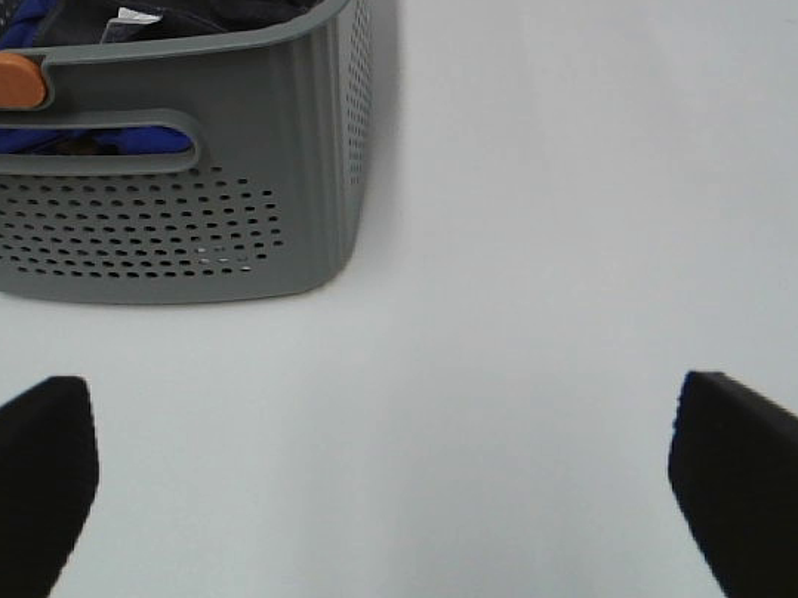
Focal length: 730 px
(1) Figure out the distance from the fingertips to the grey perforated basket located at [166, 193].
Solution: Something like 25.7 cm.
